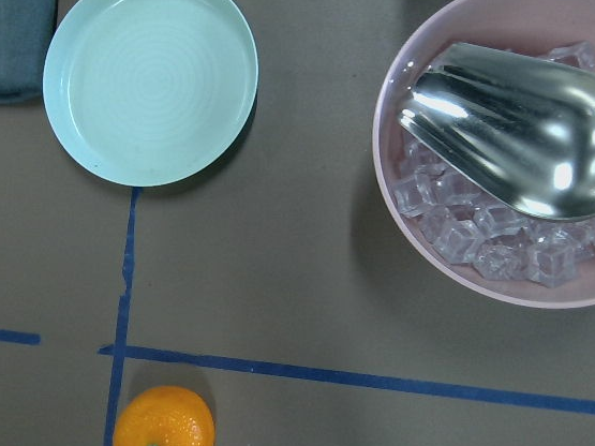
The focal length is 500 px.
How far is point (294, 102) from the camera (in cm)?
41.6
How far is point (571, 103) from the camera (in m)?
0.308
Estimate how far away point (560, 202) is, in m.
0.295
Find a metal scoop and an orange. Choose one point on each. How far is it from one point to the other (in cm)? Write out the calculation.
Metal scoop: pixel (520, 123), depth ≈ 32.0 cm
Orange: pixel (164, 432), depth ≈ 35.6 cm
Gap in the image plane ≈ 32.1 cm
Depth gap = 35.6 - 32.0 = 3.6 cm
Total distance = √(gap in the image plane² + depth gap²) = √(32.1² + 3.6²) = 32.3 cm
